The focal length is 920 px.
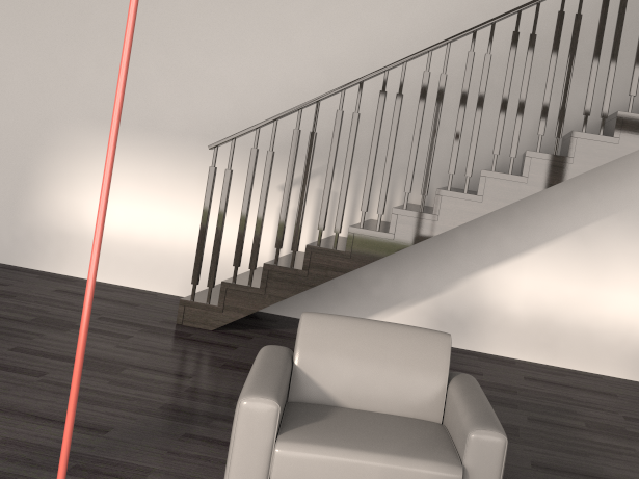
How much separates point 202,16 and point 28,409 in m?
4.01

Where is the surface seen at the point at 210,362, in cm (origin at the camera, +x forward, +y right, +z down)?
(570, -65, 74)

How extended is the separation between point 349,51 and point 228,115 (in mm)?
1111

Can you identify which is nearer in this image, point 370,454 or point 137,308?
point 370,454

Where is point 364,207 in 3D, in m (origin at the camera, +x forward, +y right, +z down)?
(6.29, 0.31, -0.22)

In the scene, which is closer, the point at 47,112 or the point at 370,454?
the point at 370,454

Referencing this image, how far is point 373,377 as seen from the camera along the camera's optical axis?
378 cm

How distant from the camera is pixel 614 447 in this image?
16.8 ft

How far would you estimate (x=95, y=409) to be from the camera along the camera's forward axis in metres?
4.52

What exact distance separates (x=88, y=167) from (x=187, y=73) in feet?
3.72

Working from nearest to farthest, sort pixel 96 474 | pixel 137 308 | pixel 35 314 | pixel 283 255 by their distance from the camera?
pixel 96 474 < pixel 35 314 < pixel 137 308 < pixel 283 255

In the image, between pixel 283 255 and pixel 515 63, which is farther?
pixel 283 255

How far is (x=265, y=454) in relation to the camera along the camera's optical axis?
320 cm

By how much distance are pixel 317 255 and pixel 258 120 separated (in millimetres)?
1557

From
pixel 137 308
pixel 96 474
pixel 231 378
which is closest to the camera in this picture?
pixel 96 474

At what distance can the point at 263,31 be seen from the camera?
7352 millimetres

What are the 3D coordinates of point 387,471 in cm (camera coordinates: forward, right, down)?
(312, 23, 77)

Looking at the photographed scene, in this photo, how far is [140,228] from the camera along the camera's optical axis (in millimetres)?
7673

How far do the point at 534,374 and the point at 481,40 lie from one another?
2578 millimetres

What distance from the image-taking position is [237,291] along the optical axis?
6513 millimetres

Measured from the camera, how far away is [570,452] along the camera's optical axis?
4.89 meters

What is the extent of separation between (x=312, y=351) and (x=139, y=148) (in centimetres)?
426

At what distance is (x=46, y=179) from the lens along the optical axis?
7803 millimetres
